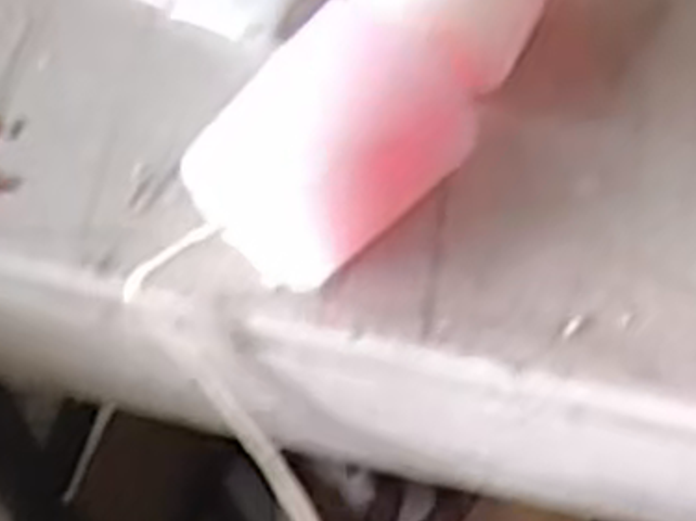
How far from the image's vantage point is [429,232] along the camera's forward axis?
0.898ft

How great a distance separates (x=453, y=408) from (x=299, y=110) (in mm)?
65

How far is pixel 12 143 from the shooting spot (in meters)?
0.288

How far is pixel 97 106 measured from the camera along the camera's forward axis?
29.0 cm

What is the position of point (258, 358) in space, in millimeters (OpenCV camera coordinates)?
(-17, 19, 274)

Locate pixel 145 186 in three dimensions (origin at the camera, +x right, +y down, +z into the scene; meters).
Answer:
(-0.040, -0.015, 0.282)

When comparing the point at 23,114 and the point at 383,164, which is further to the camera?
the point at 23,114

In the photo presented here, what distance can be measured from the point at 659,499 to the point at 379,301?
0.067 m

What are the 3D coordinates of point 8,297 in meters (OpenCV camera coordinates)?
(-0.068, 0.007, 0.284)

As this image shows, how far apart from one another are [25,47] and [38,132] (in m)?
0.021

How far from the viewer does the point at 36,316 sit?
0.932ft

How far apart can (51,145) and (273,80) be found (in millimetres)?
59

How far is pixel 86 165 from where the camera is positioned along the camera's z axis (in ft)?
0.933

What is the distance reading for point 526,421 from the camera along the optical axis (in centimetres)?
26.8

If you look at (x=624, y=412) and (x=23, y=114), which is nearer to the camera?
(x=624, y=412)

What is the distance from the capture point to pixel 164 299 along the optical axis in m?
0.271

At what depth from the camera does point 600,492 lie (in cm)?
27.8

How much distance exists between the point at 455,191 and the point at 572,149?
0.083 ft

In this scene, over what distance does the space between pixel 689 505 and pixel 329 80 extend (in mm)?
107

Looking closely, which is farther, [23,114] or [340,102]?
[23,114]

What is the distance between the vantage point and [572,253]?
0.270 metres
